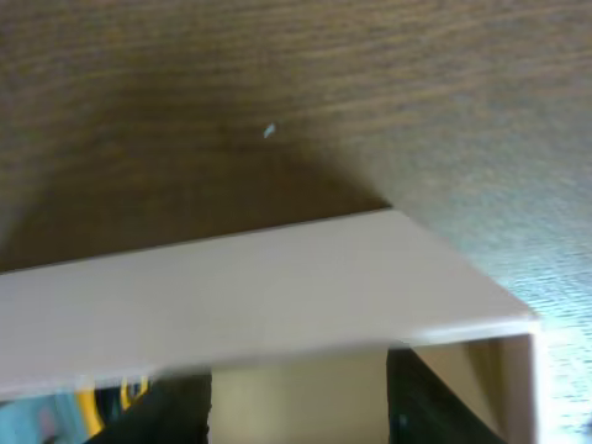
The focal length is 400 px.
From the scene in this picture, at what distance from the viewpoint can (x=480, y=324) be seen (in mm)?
72

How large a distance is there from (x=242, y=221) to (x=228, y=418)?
0.09m

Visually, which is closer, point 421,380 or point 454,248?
point 421,380

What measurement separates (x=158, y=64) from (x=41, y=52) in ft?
0.16

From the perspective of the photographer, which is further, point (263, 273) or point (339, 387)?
point (339, 387)

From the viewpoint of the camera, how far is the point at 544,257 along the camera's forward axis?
0.571ft

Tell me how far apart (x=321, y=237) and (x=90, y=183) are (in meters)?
0.10

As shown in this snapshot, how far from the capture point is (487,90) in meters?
0.16

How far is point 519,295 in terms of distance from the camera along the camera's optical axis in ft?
0.58

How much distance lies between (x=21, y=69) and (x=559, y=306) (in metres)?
0.25

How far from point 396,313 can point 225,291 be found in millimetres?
46

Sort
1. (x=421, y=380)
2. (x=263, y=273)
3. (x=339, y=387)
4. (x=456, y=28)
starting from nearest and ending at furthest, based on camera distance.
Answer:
(x=421, y=380), (x=263, y=273), (x=456, y=28), (x=339, y=387)

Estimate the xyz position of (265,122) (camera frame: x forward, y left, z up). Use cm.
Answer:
(16.2, 1.2, 4.0)

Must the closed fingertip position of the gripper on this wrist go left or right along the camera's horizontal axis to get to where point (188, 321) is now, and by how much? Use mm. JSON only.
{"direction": "left", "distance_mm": 22}

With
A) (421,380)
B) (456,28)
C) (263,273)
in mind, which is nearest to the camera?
(421,380)

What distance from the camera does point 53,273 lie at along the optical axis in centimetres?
15.6

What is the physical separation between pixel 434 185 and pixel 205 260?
0.10 m

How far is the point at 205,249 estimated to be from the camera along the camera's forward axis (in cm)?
15.3

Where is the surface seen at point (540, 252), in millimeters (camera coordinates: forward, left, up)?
(174, -105, -13)

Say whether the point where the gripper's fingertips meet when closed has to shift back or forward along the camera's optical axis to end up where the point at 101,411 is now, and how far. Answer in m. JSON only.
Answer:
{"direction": "forward", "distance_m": 0.030}

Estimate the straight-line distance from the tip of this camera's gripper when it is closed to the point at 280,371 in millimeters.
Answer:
91

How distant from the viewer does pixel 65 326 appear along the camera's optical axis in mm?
98

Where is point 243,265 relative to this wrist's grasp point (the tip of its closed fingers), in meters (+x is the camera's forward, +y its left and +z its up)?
(0.029, 0.014, 0.021)

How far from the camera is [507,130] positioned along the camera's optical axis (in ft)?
0.54

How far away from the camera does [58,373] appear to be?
0.07 m

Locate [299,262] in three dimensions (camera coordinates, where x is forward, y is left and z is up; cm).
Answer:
(11.8, -0.1, -1.2)

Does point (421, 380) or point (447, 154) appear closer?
point (421, 380)
